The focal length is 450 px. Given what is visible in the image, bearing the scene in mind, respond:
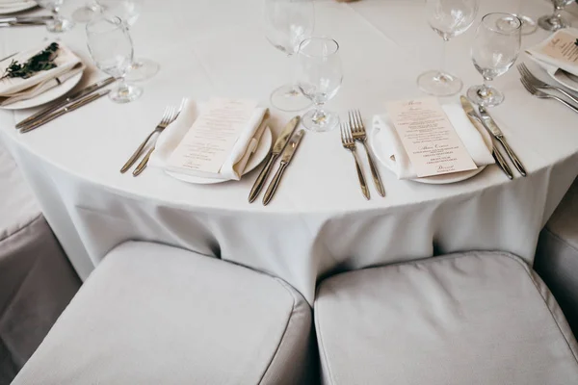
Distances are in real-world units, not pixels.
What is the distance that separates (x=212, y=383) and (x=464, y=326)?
0.48 metres

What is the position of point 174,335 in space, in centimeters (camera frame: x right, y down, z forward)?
(-22, 28, 88)

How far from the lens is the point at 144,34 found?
1.26 m

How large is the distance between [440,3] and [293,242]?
627mm

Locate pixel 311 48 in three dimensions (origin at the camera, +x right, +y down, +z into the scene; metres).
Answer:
(0.05, -0.30, 0.93)

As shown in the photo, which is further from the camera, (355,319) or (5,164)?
(5,164)

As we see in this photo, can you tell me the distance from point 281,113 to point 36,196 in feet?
2.15

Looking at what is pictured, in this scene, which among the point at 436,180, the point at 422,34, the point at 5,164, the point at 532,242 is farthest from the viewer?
the point at 5,164

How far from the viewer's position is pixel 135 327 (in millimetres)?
905

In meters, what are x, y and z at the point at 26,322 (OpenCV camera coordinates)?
(-0.73, 0.36, 1.25)

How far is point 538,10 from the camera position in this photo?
119cm

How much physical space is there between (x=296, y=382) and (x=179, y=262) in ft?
1.17

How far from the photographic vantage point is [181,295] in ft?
3.10

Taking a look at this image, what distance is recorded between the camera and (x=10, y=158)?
1397 mm

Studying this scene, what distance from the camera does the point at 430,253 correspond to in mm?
950

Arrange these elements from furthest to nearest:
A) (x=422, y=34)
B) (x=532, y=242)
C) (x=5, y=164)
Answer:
(x=5, y=164) > (x=422, y=34) > (x=532, y=242)

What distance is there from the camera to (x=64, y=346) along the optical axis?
0.90 metres

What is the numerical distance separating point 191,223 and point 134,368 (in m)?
0.29

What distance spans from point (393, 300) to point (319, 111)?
0.42m

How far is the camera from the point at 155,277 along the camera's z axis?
98 cm

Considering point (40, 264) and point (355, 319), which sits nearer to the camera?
point (355, 319)

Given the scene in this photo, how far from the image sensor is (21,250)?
45.6 inches

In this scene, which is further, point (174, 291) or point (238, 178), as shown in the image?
point (174, 291)
